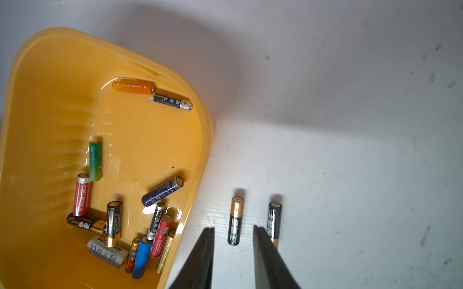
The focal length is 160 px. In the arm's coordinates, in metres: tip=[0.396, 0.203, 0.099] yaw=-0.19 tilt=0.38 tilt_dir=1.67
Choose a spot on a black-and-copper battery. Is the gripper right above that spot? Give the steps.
Black-and-copper battery: at (237, 200)
Spot straight below the gripper: (240, 184)
Error right in the image ~ -0.003 m
Error up in the image ~ -0.013 m
Image right, in the arm's axes = (cos(yaw), sin(yaw)) = (cos(-0.19), sin(-0.19)) = (0.982, -0.189)
Image up, in the arm's axes = (-sin(yaw), cos(yaw)) = (0.189, 0.982)
Move = error right * image right + error up * image up = -0.003 * (0.982, -0.189) + (-0.013) * (0.189, 0.982) = (-0.005, -0.012) m
New position = tip + move = (0.396, 0.203) + (-0.005, -0.012) = (0.391, 0.191) m
Length of the move = sqrt((-0.005)**2 + (-0.012)**2) = 0.013 m
Lined up (within 0.02 m)? 0.013 < 0.02, so yes
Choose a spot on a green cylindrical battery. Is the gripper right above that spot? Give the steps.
Green cylindrical battery: at (95, 145)
Spot straight below the gripper: (240, 184)
Error right in the image ~ -0.164 m
Error up in the image ~ 0.040 m
Image right, in the arm's axes = (cos(yaw), sin(yaw)) = (cos(-0.19), sin(-0.19)) = (0.982, -0.189)
Image up, in the arm's axes = (-sin(yaw), cos(yaw)) = (0.189, 0.982)
Move = error right * image right + error up * image up = -0.164 * (0.982, -0.189) + 0.040 * (0.189, 0.982) = (-0.153, 0.070) m
New position = tip + move = (0.396, 0.203) + (-0.153, 0.070) = (0.243, 0.273) m
Length of the move = sqrt((-0.153)**2 + 0.070**2) = 0.168 m
Lined up (within 0.02 m)? 0.168 >= 0.02, so no
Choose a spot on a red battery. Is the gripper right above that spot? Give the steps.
Red battery: at (166, 220)
Spot straight below the gripper: (240, 184)
Error right in the image ~ -0.082 m
Error up in the image ~ -0.039 m
Image right, in the arm's axes = (cos(yaw), sin(yaw)) = (cos(-0.19), sin(-0.19)) = (0.982, -0.189)
Image up, in the arm's axes = (-sin(yaw), cos(yaw)) = (0.189, 0.982)
Move = error right * image right + error up * image up = -0.082 * (0.982, -0.189) + (-0.039) * (0.189, 0.982) = (-0.088, -0.023) m
New position = tip + move = (0.396, 0.203) + (-0.088, -0.023) = (0.308, 0.180) m
Length of the move = sqrt((-0.088)**2 + (-0.023)**2) = 0.091 m
Lined up (within 0.02 m)? 0.091 >= 0.02, so no
